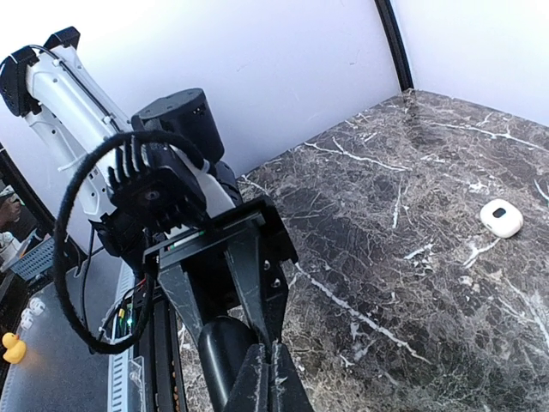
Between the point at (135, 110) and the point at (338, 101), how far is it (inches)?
Somewhere around 19.4 inches.
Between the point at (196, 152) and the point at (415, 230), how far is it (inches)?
Somewhere around 11.6 inches.
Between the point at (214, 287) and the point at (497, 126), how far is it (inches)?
Somewhere around 21.8 inches.
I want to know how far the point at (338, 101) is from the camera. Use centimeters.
70.9 centimeters from the camera.
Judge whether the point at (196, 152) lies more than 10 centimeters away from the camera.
yes
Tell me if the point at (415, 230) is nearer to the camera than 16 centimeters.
no
